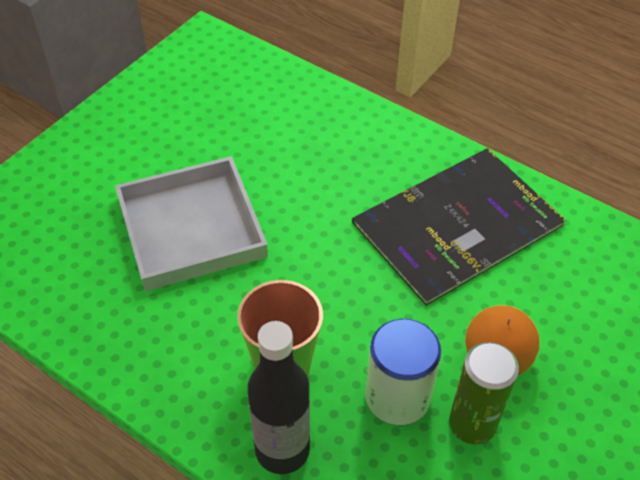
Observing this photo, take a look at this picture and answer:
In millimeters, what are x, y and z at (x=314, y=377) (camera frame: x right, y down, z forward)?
(-6, 158, 984)

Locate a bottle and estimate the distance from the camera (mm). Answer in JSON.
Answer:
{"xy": [279, 403], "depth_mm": 795}

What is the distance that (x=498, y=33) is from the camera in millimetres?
2831

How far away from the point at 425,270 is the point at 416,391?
0.719 ft

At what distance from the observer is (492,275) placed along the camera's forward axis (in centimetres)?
107.5

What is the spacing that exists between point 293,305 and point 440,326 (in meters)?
0.192

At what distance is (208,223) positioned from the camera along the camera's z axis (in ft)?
3.674

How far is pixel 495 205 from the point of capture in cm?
113.3

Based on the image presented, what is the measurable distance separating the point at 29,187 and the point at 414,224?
0.523 meters

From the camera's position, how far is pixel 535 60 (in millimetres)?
2748

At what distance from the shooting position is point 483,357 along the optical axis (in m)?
0.847

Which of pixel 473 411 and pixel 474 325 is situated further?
pixel 474 325

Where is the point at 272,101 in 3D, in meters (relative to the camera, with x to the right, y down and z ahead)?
(-0.071, -0.206, 1.269)

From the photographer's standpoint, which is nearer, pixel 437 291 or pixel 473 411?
pixel 473 411

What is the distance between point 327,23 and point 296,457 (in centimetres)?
218.6

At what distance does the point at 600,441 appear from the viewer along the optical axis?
3.074 feet

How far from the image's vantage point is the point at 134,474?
1.878 m

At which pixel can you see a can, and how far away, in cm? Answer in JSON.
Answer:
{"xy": [402, 371], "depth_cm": 86.4}

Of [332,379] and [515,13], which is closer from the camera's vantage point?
[332,379]
